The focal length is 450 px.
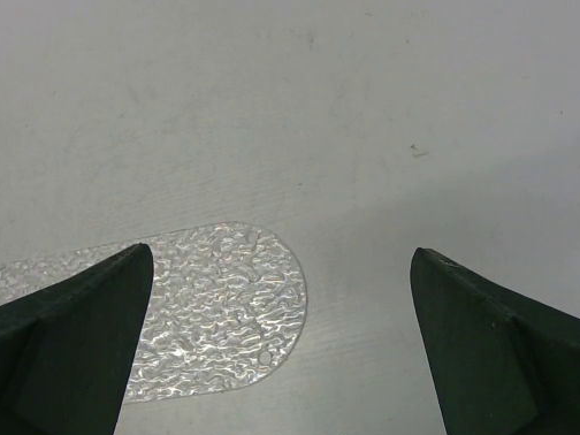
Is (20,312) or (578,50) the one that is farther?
(578,50)

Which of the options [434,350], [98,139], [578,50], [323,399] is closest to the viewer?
[434,350]

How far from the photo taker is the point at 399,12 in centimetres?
37.4

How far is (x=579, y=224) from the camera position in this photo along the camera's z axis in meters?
0.289

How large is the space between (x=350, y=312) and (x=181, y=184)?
16.4cm

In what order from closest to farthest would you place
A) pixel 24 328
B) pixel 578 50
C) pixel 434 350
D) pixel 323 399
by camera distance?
pixel 24 328
pixel 434 350
pixel 323 399
pixel 578 50

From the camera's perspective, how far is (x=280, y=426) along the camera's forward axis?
0.285m

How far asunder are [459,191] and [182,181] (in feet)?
0.682

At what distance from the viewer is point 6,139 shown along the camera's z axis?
41.2 centimetres

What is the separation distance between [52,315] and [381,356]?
0.770ft

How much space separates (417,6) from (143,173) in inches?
10.52

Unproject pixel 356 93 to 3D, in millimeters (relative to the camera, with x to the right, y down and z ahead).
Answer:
(52, -98, 354)

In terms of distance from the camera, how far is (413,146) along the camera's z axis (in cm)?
32.9

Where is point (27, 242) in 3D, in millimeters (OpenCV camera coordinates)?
(-215, 20, 369)

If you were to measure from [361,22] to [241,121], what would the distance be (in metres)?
0.134

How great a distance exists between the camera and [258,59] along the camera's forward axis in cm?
38.5

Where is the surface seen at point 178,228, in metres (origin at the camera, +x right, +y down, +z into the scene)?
(-0.084, 0.008, 0.345)

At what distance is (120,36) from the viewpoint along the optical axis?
0.428 metres

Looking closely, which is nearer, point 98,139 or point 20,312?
point 20,312

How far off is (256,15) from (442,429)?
0.357 meters

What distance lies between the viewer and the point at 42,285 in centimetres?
35.1

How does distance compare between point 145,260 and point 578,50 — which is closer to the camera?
point 145,260

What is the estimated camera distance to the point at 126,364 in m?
0.127
